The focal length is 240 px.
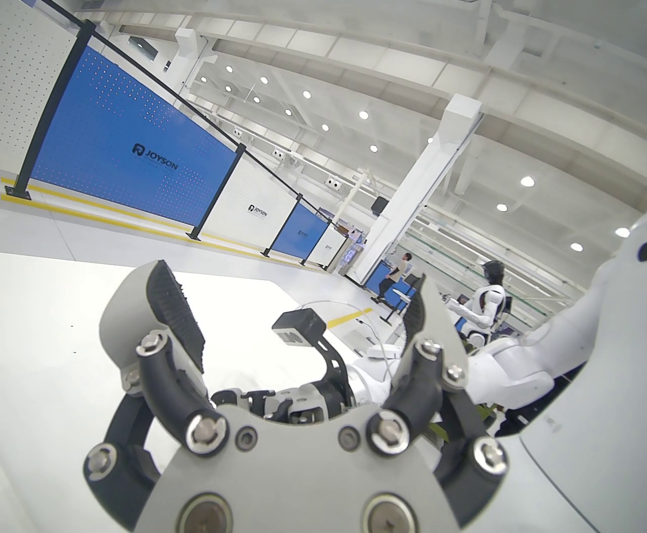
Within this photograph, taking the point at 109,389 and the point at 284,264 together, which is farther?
the point at 284,264

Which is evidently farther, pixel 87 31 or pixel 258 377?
pixel 87 31

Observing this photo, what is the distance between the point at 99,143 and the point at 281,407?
225.4 centimetres

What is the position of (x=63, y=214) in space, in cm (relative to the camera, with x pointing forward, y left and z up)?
(153.4, 164.3, 37.6)

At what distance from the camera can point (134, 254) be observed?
5.531 feet

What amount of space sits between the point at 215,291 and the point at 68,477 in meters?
0.455

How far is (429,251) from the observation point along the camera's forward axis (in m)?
6.036

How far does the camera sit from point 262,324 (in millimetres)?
623

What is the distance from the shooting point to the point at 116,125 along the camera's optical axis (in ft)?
5.379

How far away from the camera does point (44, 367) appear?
247 mm

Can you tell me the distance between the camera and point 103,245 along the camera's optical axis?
1559mm

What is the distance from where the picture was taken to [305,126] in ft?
21.454

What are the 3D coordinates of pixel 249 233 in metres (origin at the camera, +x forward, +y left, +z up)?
(3.520, 0.822, 0.520)

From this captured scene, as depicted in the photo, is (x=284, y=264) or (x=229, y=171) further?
(x=284, y=264)

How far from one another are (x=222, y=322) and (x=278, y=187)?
3105 mm

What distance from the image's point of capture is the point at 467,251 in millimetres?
5927

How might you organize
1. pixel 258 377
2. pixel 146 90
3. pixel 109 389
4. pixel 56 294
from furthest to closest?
1. pixel 146 90
2. pixel 258 377
3. pixel 56 294
4. pixel 109 389

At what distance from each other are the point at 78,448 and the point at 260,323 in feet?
1.397

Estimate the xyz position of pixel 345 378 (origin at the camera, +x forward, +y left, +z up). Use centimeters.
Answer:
(29.3, -4.8, -13.3)

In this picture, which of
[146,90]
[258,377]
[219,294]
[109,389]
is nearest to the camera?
[109,389]

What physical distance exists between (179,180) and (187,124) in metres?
0.494

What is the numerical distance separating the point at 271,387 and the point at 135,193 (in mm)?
2276

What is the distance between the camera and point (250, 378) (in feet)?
1.434
